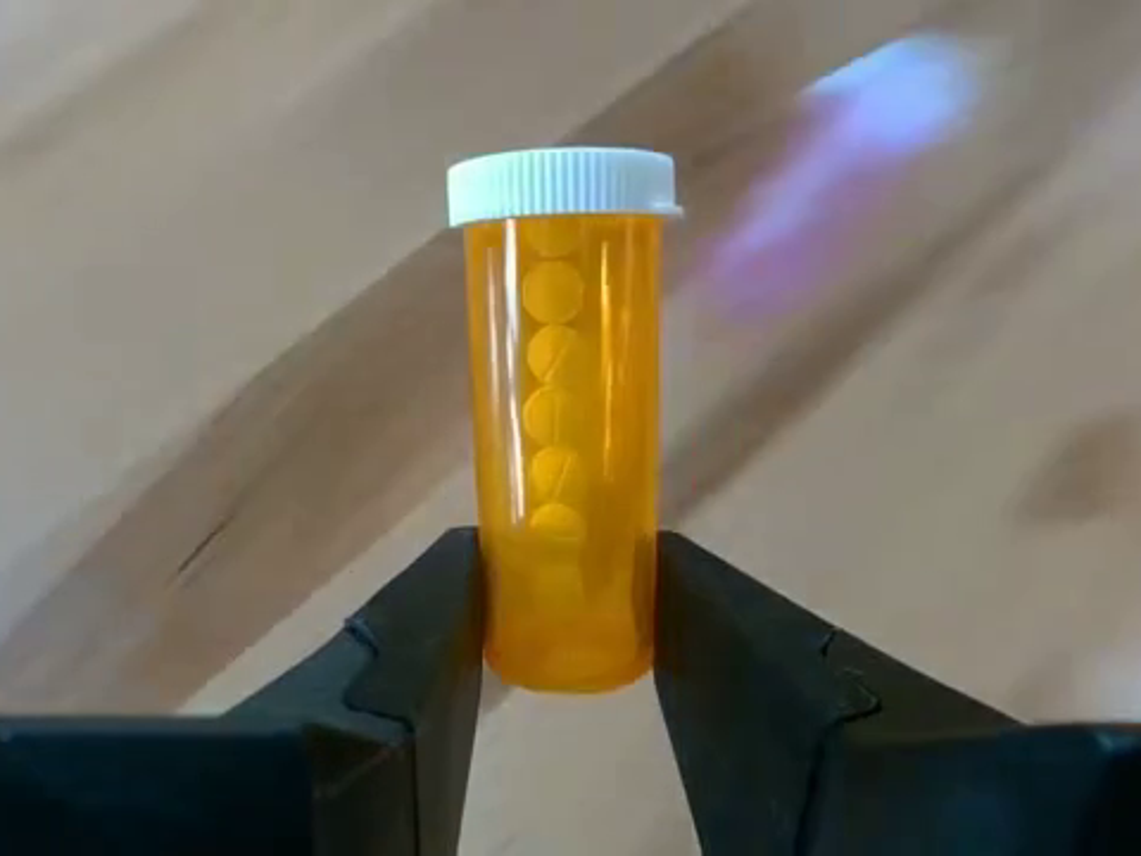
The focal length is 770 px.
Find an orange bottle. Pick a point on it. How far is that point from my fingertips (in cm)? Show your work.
Where the fingertips would meet: pixel (578, 569), depth ≈ 11.0 cm
Orange bottle: pixel (564, 429), depth ≈ 9.1 cm
Forward = object depth − fingertip depth = 9.1 − 11.0 = -1.9 cm
Right of the fingertips ≈ -0.3 cm
Down from the fingertips ≈ -2.0 cm
Straight-line distance = √(forward² + right² + down²) = √((-1.9)² + (-0.3)² + (-2.0)²) = 2.8 cm
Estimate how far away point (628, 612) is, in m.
0.10
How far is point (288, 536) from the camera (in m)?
0.17
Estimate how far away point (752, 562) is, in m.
0.19
